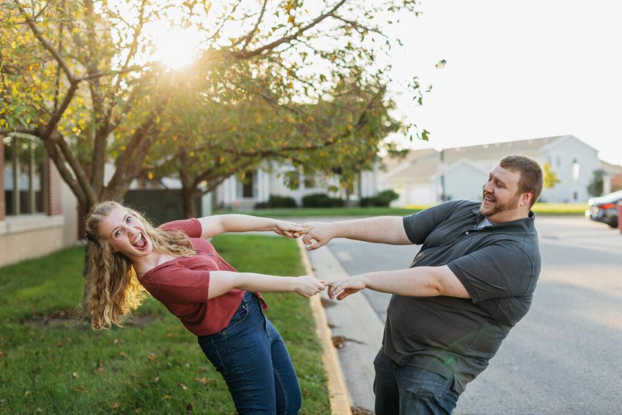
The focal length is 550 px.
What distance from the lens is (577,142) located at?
64.1 metres

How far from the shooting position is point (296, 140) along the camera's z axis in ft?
25.2

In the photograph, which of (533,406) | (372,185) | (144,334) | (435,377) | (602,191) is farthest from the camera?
(602,191)

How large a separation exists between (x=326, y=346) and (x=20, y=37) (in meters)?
4.72

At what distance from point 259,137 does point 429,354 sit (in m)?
5.29

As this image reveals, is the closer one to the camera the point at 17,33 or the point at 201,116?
the point at 17,33

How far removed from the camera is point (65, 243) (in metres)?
15.2

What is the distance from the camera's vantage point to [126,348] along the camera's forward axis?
5.63 m

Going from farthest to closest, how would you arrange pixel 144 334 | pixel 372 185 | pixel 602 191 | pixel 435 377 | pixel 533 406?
pixel 602 191 > pixel 372 185 > pixel 144 334 > pixel 533 406 > pixel 435 377

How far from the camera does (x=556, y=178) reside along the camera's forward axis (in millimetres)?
60062

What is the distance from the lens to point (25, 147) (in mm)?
12414

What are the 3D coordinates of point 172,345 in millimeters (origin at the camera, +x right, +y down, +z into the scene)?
(-1465, 1462, 5793)

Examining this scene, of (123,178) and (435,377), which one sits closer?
(435,377)

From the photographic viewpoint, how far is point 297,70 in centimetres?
588

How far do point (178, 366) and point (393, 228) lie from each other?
278cm

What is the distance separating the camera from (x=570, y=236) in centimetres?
1845

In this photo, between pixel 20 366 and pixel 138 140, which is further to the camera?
pixel 138 140

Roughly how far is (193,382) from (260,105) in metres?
4.03

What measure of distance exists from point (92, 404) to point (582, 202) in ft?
223

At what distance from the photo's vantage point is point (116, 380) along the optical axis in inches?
186

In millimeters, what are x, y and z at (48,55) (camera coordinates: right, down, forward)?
(-2672, -1548, 5570)

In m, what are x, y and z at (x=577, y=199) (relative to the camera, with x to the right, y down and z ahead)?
(30.99, -0.92, 63.56)

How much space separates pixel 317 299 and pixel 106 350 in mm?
3849
